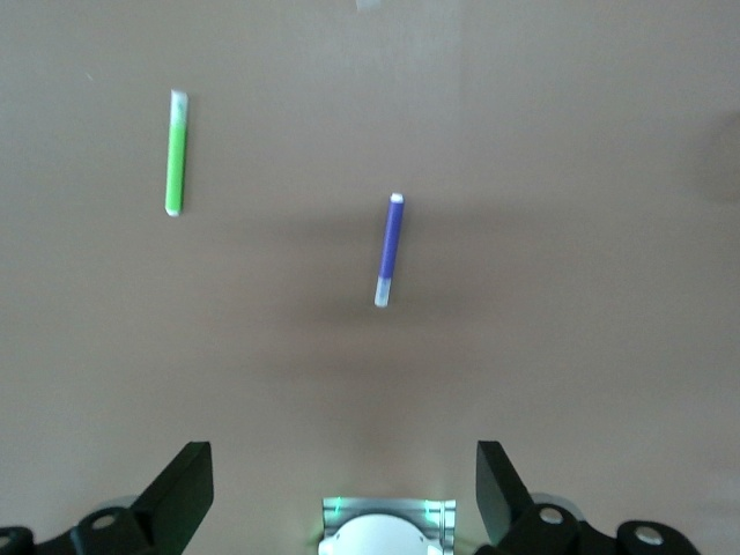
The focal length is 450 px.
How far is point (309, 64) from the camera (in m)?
0.439
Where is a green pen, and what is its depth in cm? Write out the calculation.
Position in the image: (178, 110)
Edges: (172, 216), (180, 92)
Apparent span = √((180 − 172)² + (216 − 92)²) = 124 px
Actual span ≈ 13.2 cm
Distance from the camera = focal length × actual span ÷ apparent span = 450 × 13.2 ÷ 124 = 47.9 cm
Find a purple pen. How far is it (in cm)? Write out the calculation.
Position in the image: (397, 199)
Edges: (381, 307), (398, 194)
Apparent span = √((398 − 381)² + (307 − 194)²) = 114 px
Actual span ≈ 13.2 cm
Distance from the camera = focal length × actual span ÷ apparent span = 450 × 13.2 ÷ 114 = 52.1 cm
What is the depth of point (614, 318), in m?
0.511
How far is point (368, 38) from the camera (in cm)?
42.7
